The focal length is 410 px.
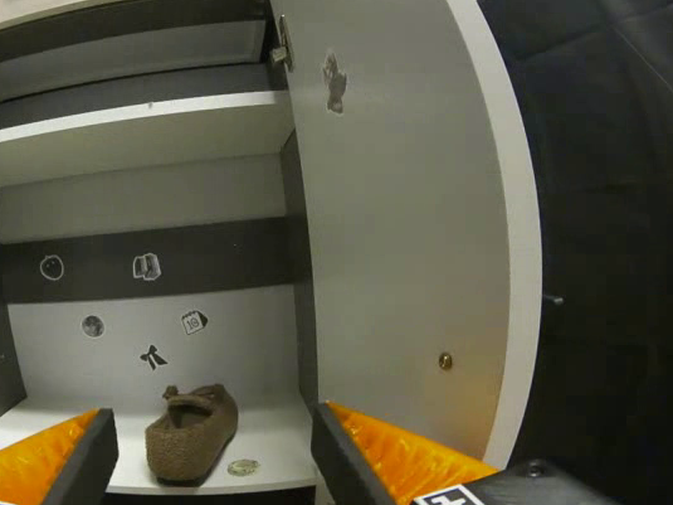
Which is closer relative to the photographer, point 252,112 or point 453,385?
point 453,385

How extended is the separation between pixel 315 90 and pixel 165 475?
44.9cm

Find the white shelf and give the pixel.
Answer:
[266,451]

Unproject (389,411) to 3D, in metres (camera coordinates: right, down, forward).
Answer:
(0.035, 0.097, 0.208)

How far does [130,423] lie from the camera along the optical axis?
501 mm

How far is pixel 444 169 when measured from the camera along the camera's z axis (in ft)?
0.48

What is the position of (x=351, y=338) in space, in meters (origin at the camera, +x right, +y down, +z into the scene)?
(0.013, 0.066, 0.273)

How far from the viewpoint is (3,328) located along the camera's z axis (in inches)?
19.14

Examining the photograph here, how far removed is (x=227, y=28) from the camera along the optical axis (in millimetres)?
448

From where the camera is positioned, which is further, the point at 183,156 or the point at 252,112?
the point at 183,156

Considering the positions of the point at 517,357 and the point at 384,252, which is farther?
the point at 384,252

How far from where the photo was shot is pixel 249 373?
0.63m

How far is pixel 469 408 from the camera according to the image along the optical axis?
136 millimetres

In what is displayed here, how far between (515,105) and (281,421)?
554 millimetres

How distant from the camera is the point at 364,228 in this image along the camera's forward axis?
23.6 centimetres

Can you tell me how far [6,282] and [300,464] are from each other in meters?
0.57

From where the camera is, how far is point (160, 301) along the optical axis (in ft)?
1.94

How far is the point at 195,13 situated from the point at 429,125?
0.39 metres
